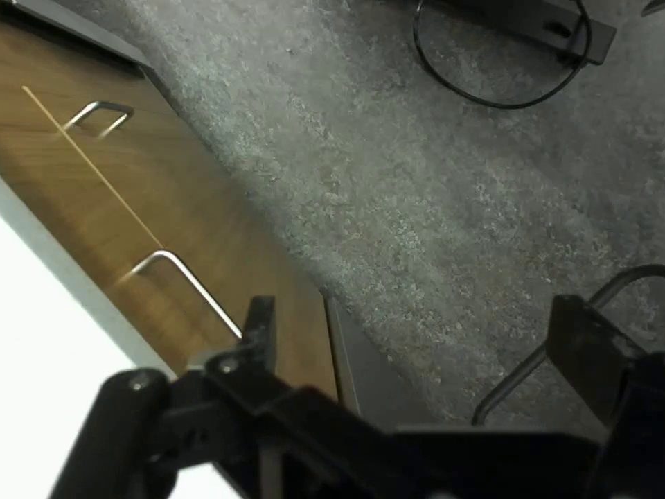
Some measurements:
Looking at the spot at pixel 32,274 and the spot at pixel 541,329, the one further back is the spot at pixel 541,329.
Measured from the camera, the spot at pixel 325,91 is 1047mm away.
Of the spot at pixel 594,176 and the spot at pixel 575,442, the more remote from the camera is the spot at pixel 594,176.
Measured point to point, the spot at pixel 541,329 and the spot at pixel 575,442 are 1171mm apart.
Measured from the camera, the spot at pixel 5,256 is 243mm away.
